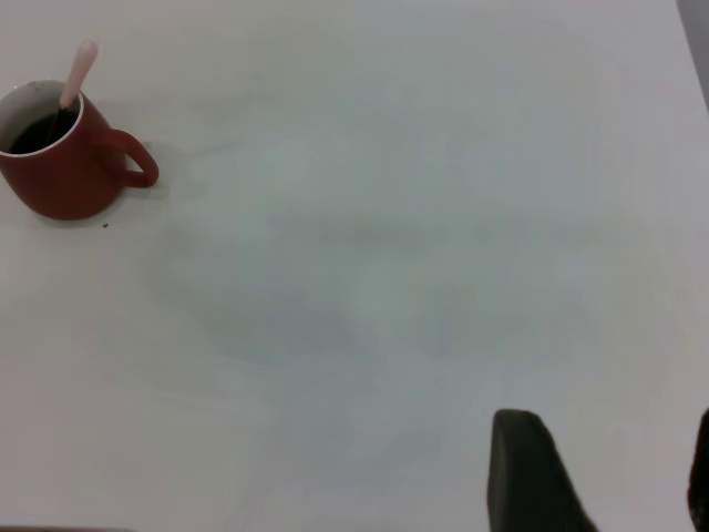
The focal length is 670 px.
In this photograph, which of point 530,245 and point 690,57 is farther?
point 690,57

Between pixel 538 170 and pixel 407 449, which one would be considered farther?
pixel 538 170

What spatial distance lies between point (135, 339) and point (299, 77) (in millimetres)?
310

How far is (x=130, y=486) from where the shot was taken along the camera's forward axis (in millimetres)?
476

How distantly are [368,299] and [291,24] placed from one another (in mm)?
339

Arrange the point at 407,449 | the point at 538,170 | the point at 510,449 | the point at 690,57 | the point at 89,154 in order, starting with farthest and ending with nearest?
1. the point at 690,57
2. the point at 538,170
3. the point at 89,154
4. the point at 407,449
5. the point at 510,449

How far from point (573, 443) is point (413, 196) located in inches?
9.59

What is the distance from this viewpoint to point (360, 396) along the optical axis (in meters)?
0.505

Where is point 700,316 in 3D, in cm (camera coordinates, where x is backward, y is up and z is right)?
(-53.0, -3.5, 27.4)

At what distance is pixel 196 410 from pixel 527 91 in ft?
1.400

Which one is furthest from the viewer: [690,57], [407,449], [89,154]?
[690,57]

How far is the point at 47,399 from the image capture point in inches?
20.15

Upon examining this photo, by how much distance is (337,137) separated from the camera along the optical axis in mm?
634

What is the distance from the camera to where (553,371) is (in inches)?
20.06

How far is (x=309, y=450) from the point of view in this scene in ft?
1.591

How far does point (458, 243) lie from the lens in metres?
0.571

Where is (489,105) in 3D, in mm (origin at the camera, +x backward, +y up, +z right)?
(-648, 159, 134)

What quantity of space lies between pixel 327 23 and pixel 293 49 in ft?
0.165

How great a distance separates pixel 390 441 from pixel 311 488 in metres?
0.064

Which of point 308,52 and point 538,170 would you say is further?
point 308,52

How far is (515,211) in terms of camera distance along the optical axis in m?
0.585

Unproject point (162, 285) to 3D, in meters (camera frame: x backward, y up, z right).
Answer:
(-0.559, -0.011, -0.154)

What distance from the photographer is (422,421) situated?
0.493m
